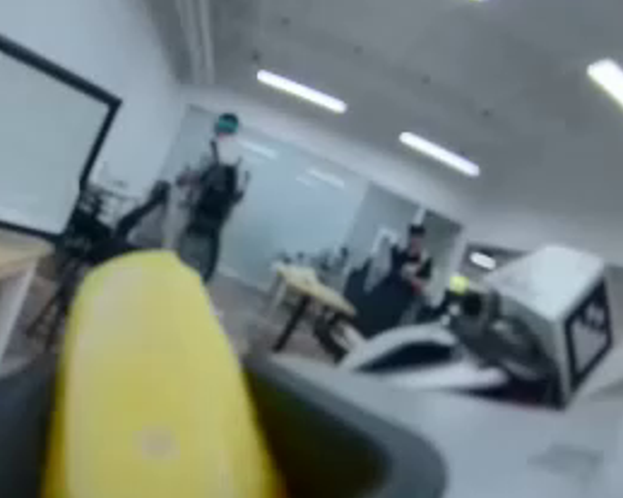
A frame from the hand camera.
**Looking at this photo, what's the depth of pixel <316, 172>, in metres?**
Depth: 5.816 metres.

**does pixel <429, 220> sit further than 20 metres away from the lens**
No.

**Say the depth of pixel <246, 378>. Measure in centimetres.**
It's about 9.5 centimetres away.

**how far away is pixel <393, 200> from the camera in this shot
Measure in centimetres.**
Estimated at 635.5 centimetres.

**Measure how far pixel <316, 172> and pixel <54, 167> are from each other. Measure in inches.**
About 205.9 inches apart.

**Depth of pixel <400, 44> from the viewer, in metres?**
Pixel <400, 44> sits about 3.891 metres away.

